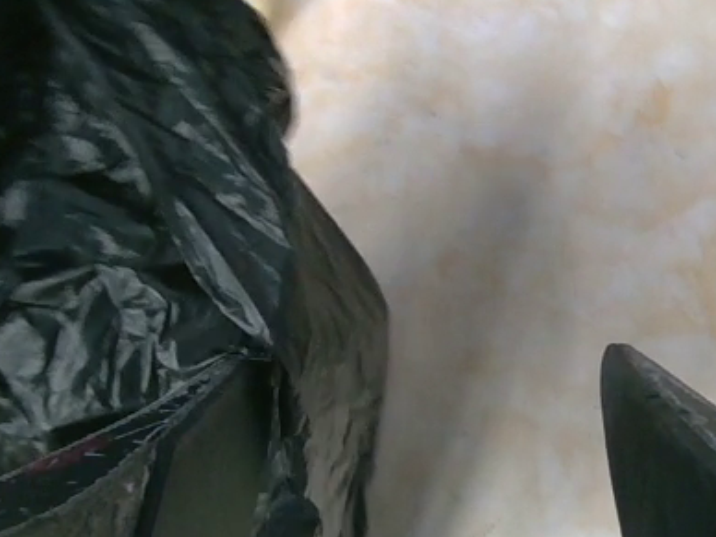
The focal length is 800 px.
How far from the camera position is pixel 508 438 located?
1.041ft

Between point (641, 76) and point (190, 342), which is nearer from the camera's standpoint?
point (190, 342)

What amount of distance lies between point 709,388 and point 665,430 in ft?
0.60

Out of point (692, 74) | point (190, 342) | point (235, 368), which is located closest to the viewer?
point (235, 368)

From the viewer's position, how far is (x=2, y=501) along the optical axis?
0.270 feet

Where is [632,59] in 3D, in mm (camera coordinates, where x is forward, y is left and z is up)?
(302, -108, 82)

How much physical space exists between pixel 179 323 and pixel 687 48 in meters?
0.22

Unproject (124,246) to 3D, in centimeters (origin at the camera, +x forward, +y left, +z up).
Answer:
(17.6, 4.9, 0.5)

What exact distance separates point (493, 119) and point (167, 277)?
21.2cm

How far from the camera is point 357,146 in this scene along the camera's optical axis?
15.99 inches

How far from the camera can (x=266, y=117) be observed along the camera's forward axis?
15.8cm

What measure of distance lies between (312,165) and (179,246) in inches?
11.03

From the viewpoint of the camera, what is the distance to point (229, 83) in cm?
15.9

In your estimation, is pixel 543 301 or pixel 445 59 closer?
pixel 543 301

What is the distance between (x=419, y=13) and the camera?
1.279 ft

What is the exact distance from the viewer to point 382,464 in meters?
0.36

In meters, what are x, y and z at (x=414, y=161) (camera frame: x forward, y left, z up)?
(0.376, -0.027, 0.051)

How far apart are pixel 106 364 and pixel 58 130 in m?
0.05

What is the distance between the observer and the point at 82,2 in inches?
6.44

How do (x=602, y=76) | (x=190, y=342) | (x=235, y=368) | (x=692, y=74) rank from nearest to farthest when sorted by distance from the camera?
(x=235, y=368) → (x=190, y=342) → (x=692, y=74) → (x=602, y=76)

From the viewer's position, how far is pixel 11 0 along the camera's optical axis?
176mm

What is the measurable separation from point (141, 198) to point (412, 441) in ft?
0.70
